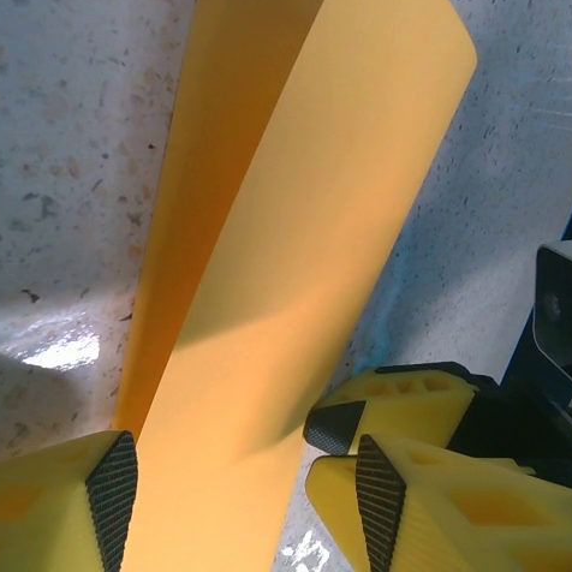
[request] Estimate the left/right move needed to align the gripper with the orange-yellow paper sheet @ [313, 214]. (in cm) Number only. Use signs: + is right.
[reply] +1.7
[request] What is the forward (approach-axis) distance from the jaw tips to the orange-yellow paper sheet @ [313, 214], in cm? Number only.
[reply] 4.6
